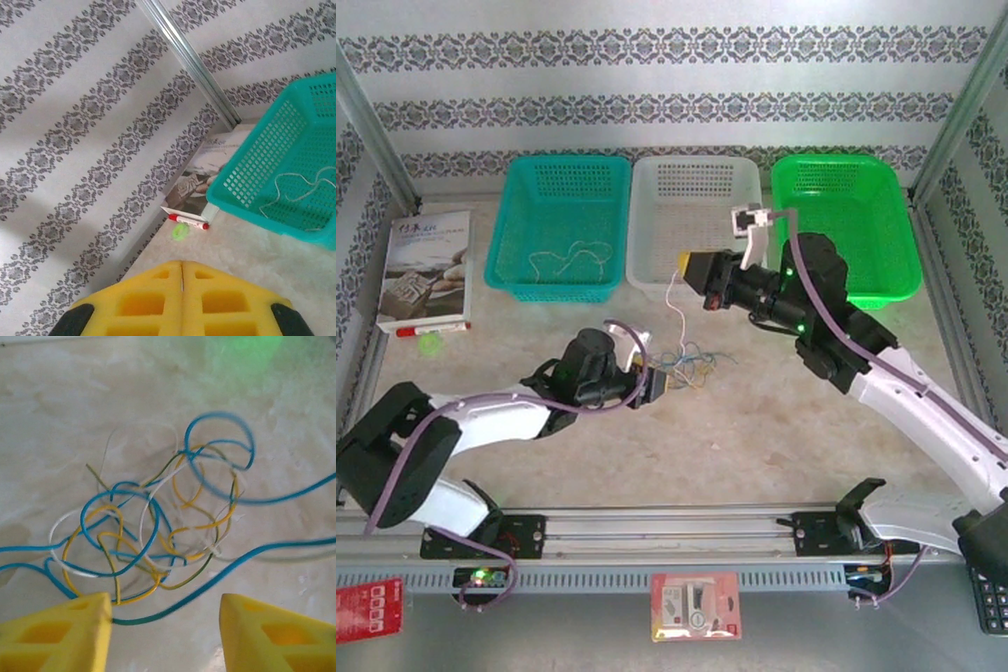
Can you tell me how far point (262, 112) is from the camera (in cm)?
80.3

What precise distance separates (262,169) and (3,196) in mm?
576

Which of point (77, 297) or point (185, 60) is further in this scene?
point (185, 60)

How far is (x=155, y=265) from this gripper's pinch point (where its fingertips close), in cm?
60.7

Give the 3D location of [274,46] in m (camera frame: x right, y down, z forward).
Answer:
(0.238, -0.270, 0.602)

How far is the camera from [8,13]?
590 millimetres

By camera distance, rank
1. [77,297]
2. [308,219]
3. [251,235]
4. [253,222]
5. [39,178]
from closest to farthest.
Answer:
[253,222] < [308,219] < [251,235] < [39,178] < [77,297]

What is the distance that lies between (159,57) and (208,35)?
0.484ft

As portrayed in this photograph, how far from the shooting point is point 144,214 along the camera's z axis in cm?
80.5

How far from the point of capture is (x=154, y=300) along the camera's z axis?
0.071 meters

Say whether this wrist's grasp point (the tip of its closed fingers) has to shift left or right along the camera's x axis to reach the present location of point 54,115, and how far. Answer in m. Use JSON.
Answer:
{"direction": "left", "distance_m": 0.272}

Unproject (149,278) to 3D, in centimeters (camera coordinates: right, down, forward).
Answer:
(-0.5, 3.1, 7.7)

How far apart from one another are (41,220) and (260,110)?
2.172 feet

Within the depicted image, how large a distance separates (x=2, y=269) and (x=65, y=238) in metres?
0.149

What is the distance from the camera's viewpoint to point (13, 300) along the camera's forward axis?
25.95 inches

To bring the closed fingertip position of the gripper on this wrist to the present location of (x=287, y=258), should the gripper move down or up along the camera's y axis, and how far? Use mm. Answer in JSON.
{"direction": "down", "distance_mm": 116}

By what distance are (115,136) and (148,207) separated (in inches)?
8.96

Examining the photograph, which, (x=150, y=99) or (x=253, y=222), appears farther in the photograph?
(x=150, y=99)

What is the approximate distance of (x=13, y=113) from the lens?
0.616m

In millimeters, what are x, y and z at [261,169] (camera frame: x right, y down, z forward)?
(200, 2, 581)

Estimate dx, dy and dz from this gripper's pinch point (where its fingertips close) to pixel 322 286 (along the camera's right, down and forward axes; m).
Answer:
(0.222, 0.137, 0.295)

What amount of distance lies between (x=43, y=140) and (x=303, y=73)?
61.6 cm

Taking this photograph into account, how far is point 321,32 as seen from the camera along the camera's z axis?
51.1 cm

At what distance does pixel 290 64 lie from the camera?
0.612 meters

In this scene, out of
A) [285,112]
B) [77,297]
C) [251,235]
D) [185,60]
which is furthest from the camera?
[185,60]

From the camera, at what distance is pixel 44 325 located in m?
0.700

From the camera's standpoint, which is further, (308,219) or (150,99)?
(150,99)
